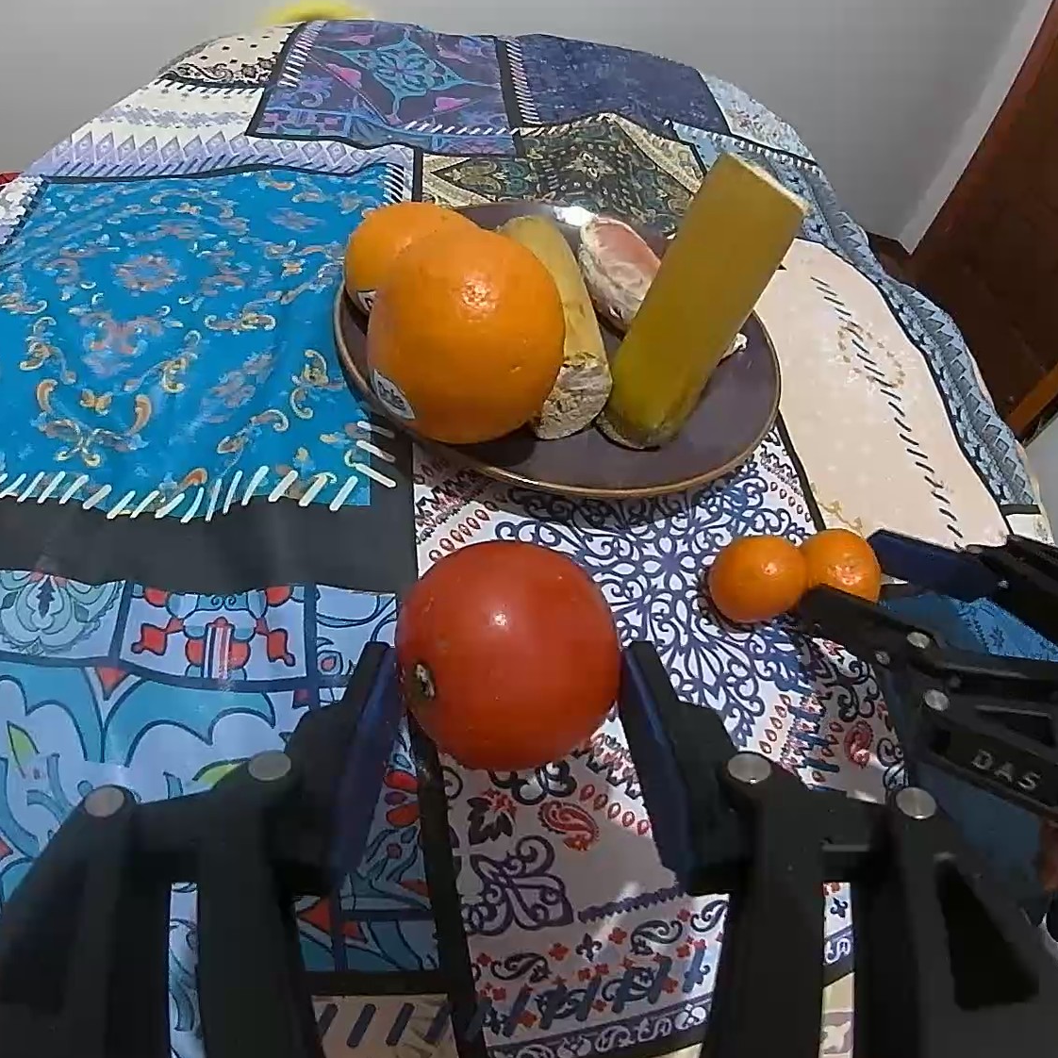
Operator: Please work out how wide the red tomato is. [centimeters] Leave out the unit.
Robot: 4.2
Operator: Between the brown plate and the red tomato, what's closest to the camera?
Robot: red tomato
